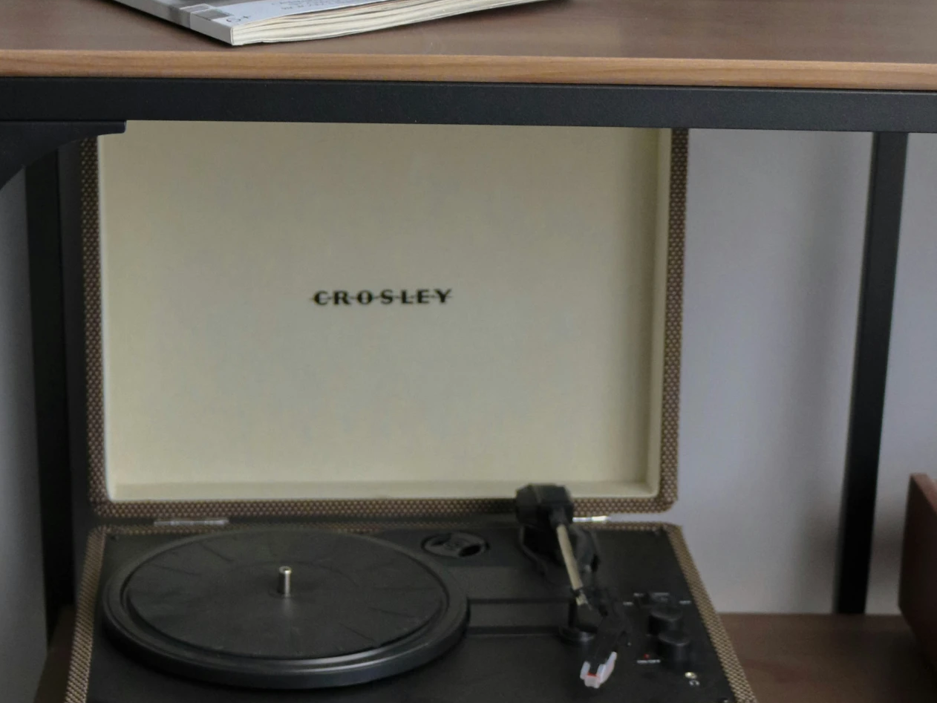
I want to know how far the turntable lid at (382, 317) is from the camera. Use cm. Its depth is about 162.9 cm.
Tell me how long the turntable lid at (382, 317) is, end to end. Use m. 0.346 m.
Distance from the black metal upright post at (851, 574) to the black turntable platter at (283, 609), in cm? Approximately 41.2 cm.
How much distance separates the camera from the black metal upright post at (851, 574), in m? Approximately 1.725 m.
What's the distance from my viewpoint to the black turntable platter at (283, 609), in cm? 150.0 cm from the camera.
